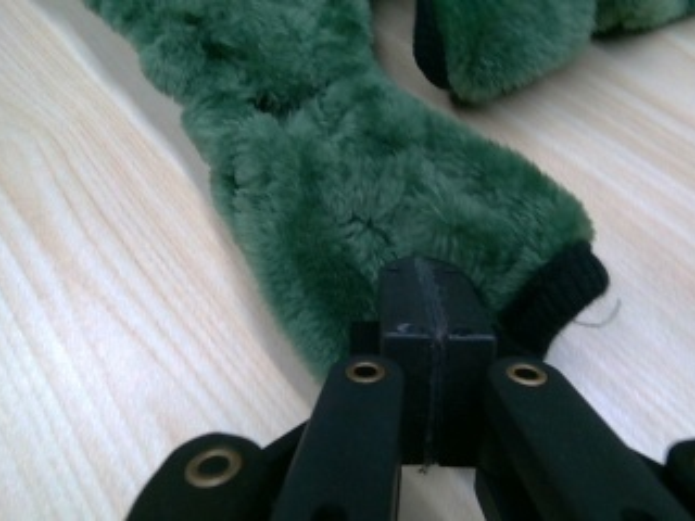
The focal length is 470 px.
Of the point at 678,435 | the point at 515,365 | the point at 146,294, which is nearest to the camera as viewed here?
the point at 515,365

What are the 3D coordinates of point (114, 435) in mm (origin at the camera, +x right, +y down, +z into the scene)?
(-53, 40, 110)

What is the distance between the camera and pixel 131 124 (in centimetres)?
14.7

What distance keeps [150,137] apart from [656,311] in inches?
5.81

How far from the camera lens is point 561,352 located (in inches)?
4.32

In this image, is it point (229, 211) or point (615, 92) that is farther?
point (615, 92)

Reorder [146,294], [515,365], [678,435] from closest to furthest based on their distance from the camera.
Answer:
[515,365] < [678,435] < [146,294]

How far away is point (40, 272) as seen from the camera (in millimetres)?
128

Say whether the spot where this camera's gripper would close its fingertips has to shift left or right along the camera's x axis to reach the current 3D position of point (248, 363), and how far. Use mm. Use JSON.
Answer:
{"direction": "left", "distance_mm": 38}

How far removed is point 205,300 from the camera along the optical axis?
12.2cm

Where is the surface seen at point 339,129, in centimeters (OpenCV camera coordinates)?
(-0.2, -3.2, 11.4)

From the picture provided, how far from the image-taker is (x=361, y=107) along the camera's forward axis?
10.6cm

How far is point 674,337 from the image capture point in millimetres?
110

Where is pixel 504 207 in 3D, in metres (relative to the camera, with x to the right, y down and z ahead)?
(0.032, -0.011, 0.094)

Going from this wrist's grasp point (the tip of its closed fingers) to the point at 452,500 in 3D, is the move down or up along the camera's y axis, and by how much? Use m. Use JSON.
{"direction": "down", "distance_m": 0.040}

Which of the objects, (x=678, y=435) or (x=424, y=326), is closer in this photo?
(x=424, y=326)

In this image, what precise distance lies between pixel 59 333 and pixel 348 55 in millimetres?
99

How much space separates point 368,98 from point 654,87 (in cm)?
9.8

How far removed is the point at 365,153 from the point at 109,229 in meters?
0.074

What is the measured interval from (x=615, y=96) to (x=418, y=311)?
0.109m

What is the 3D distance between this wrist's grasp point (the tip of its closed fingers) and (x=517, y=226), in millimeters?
32

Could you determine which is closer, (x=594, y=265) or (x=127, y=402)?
(x=594, y=265)

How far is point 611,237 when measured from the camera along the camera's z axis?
0.397 feet

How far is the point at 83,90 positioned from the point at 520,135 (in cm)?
13.7

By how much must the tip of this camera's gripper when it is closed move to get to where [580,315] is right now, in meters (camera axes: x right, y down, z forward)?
(0.043, 0.005, 0.002)

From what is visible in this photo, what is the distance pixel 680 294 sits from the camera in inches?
4.48

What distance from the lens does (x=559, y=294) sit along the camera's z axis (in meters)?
0.087
